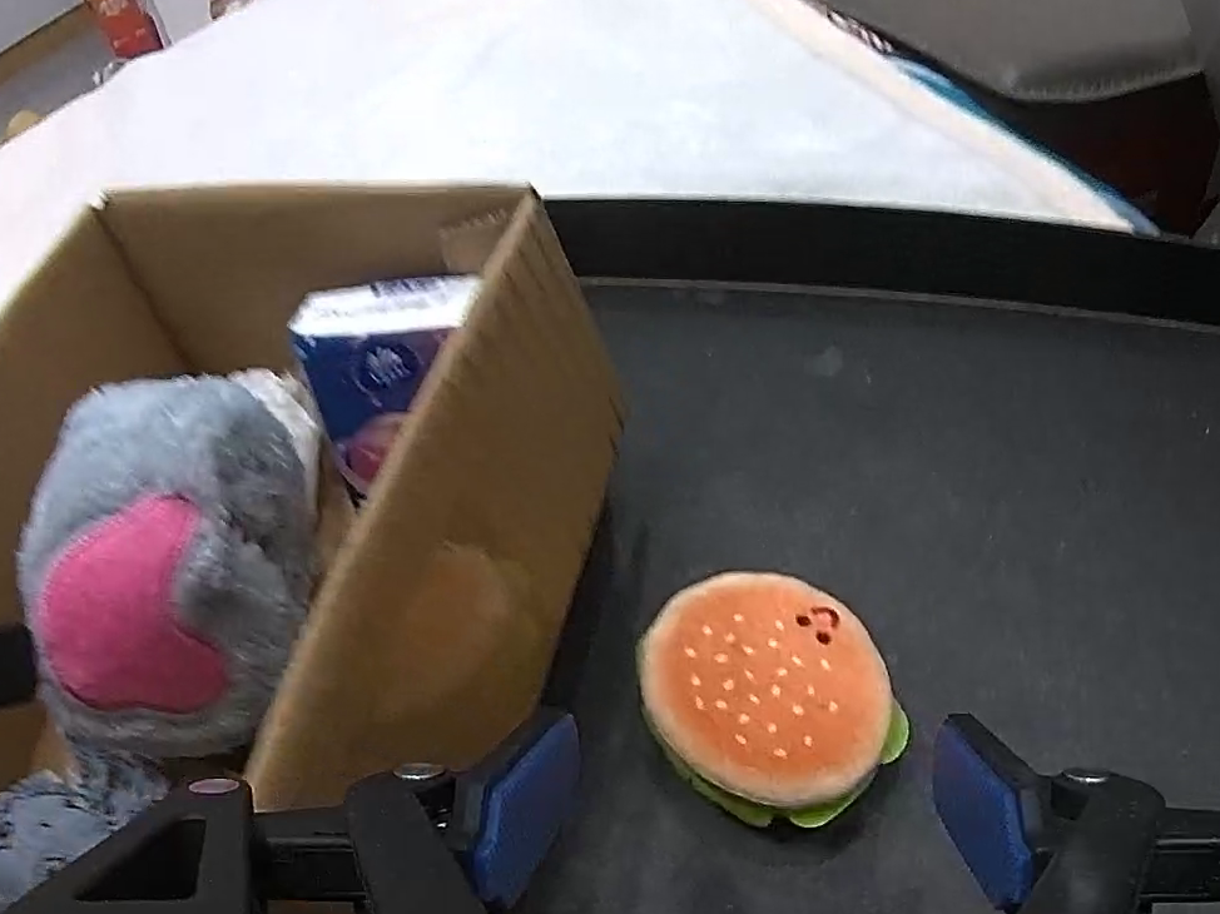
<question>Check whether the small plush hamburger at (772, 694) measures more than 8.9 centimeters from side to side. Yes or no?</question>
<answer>no</answer>
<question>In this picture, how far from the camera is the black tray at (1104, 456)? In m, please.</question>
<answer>0.254</answer>
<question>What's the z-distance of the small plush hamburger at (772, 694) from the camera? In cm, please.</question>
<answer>18.9</answer>
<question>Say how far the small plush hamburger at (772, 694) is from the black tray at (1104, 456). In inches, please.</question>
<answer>5.0</answer>
